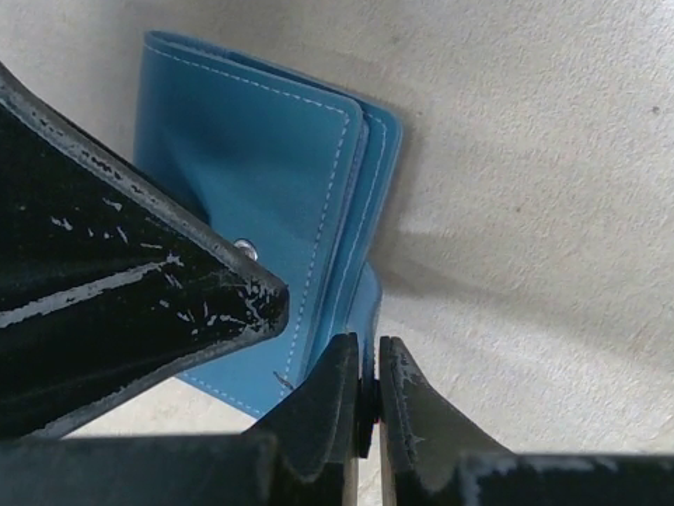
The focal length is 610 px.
Prompt: Which is further off, the point at <505, 325> or the point at <4, 41>?
Response: point at <4, 41>

Prompt: What is the distance between the point at <268, 317> and the point at <4, 41>, measured point to point (cm)?
Response: 14.5

Prompt: What distance is the point at <510, 268> from the camera at (cm)?
Response: 17.0

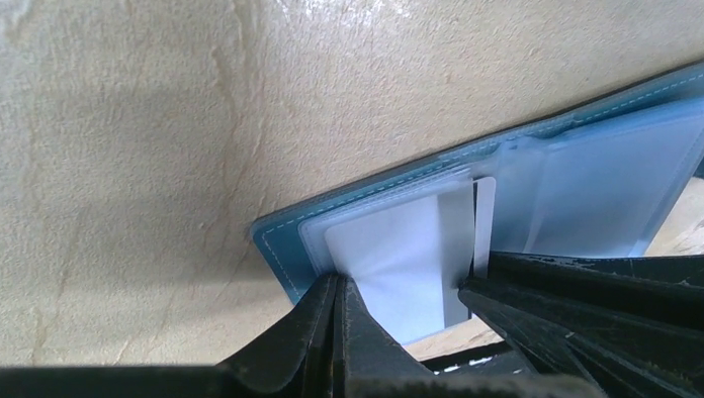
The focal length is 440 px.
Prompt: Which is further off, the point at <119, 326> or the point at <402, 71>?
Response: point at <119, 326>

Prompt: What is the distance between the point at <385, 1> and the point at <384, 112>, measured point to point (cm)?
Response: 2.7

Prompt: What distance is the point at <16, 222> from the camera at (cm)?
Response: 9.6

